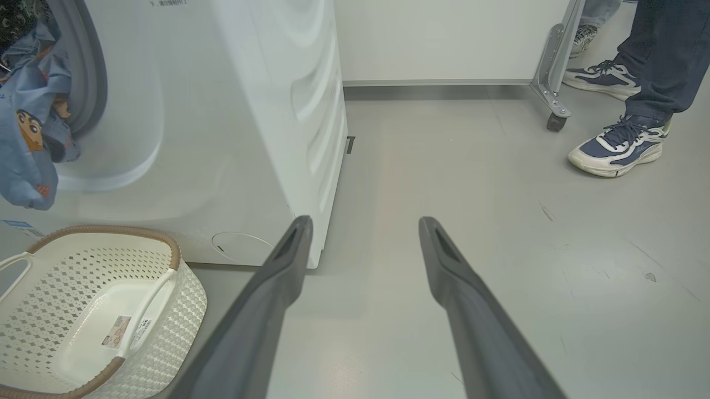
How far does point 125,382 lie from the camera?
30.7cm

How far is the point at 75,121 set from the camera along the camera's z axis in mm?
293

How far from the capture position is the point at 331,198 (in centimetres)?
58.0

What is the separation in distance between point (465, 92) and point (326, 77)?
0.636 m

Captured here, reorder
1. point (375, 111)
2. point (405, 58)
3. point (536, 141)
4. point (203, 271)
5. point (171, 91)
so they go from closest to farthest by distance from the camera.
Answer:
point (171, 91)
point (203, 271)
point (536, 141)
point (405, 58)
point (375, 111)

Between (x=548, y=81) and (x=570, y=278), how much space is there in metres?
0.659

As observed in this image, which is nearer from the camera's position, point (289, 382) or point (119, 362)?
point (119, 362)

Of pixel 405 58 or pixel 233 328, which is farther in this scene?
pixel 405 58

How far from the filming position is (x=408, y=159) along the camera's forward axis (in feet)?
2.345

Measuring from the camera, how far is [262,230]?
1.313 ft

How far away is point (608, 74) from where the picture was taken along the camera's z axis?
863 mm

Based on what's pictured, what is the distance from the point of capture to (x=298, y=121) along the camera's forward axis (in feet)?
1.205

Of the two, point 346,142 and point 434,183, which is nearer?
point 434,183

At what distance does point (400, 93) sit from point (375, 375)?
86.1cm

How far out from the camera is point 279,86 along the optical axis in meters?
0.301

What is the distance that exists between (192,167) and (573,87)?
1.195m

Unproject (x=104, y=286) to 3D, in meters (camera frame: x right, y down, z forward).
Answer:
(-0.477, 0.172, 0.500)

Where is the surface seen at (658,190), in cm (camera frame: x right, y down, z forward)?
(70.3, -1.3, 59.5)

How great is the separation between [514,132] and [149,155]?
33.32 inches

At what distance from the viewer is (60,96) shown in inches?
10.65

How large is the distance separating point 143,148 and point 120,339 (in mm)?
351

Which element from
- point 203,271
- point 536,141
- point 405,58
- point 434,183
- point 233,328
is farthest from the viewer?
point 405,58

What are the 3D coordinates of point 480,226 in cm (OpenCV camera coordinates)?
(26.0, 6.2, 55.7)
